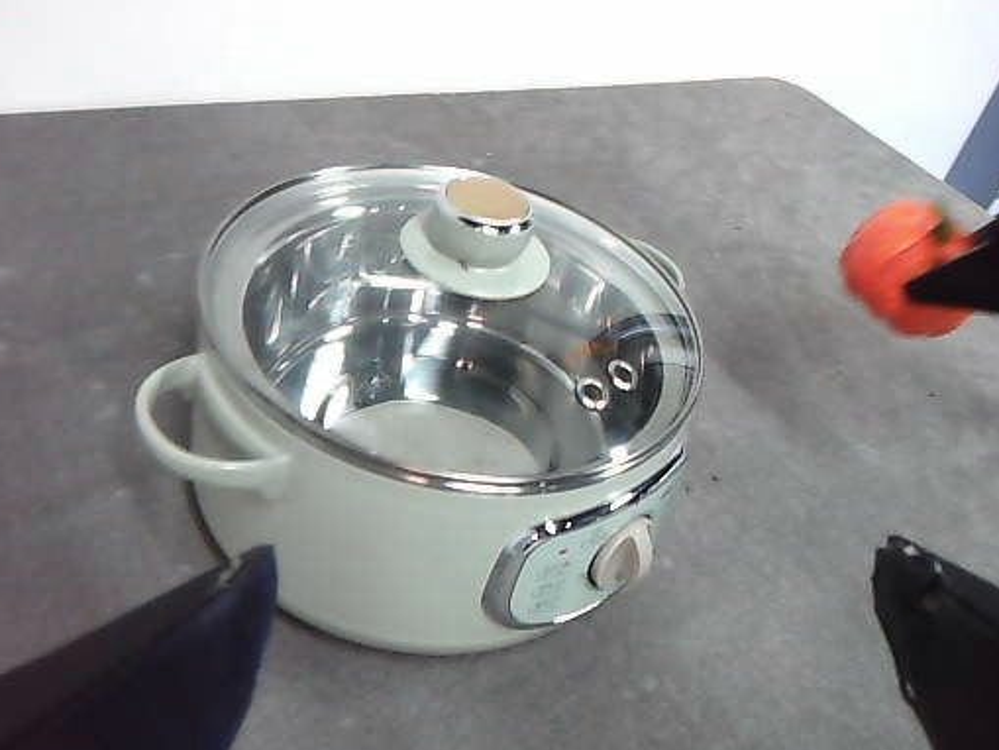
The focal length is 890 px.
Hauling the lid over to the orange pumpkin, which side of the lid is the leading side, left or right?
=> right
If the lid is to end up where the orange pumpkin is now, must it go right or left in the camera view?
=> right
